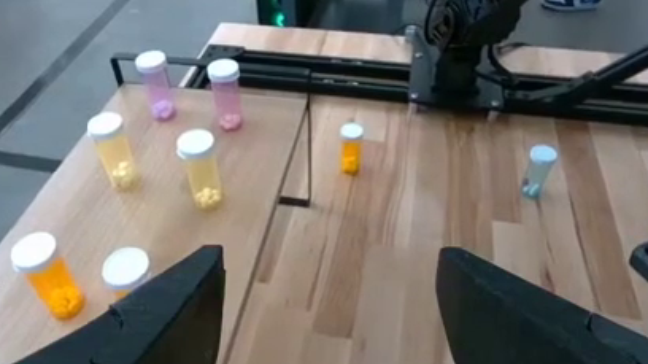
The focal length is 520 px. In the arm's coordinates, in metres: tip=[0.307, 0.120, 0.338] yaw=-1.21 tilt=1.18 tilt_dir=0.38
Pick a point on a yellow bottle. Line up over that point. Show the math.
Yellow bottle: at (105, 127)
Where the gripper would land: below the picture
Gap right in the picture ≈ -0.159 m
Gap up in the picture ≈ 0.243 m
Picture right, in the arm's axes = (cos(yaw), sin(yaw)) = (cos(-1.21), sin(-1.21)) = (0.353, -0.936)
Picture up, in the arm's axes = (-sin(yaw), cos(yaw)) = (0.936, 0.353)
Move = gap right * picture right + gap up * picture up = -0.159 * (0.353, -0.936) + 0.243 * (0.936, 0.353) = (0.171, 0.235) m
Goal = tip + move = (0.307, 0.120) + (0.171, 0.235) = (0.478, 0.355) m
Length of the move = sqrt(0.171^2 + 0.235^2) = 0.291 m
Already lined up (within 0.02 m)? 0.291 >= 0.02, so no
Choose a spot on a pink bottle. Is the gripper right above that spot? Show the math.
Pink bottle: at (221, 69)
Where the gripper would land: below the picture
Gap right in the picture ≈ -0.079 m
Gap up in the picture ≈ 0.318 m
Picture right, in the arm's axes = (cos(yaw), sin(yaw)) = (cos(-1.21), sin(-1.21)) = (0.353, -0.936)
Picture up, in the arm's axes = (-sin(yaw), cos(yaw)) = (0.936, 0.353)
Move = gap right * picture right + gap up * picture up = -0.079 * (0.353, -0.936) + 0.318 * (0.936, 0.353) = (0.270, 0.186) m
Goal = tip + move = (0.307, 0.120) + (0.270, 0.186) = (0.577, 0.306) m
Length of the move = sqrt(0.270^2 + 0.186^2) = 0.328 m
Lined up (within 0.02 m)? 0.328 >= 0.02, so no
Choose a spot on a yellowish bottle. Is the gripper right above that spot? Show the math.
Yellowish bottle: at (38, 263)
Where the gripper would land: below the picture
Gap right in the picture ≈ -0.167 m
Gap up in the picture ≈ 0.119 m
Picture right, in the arm's axes = (cos(yaw), sin(yaw)) = (cos(-1.21), sin(-1.21)) = (0.353, -0.936)
Picture up, in the arm's axes = (-sin(yaw), cos(yaw)) = (0.936, 0.353)
Move = gap right * picture right + gap up * picture up = -0.167 * (0.353, -0.936) + 0.119 * (0.936, 0.353) = (0.052, 0.198) m
Goal = tip + move = (0.307, 0.120) + (0.052, 0.198) = (0.359, 0.318) m
Length of the move = sqrt(0.052^2 + 0.198^2) = 0.205 m
Lined up (within 0.02 m)? 0.205 >= 0.02, so no
